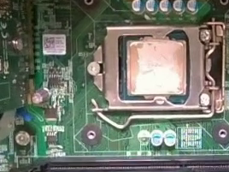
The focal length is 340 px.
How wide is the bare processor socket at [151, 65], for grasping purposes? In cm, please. 5.1 centimetres or so.
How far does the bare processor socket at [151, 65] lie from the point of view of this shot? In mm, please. Around 185 millimetres.
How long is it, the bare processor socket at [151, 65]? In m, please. Roughly 0.073 metres at its longest.
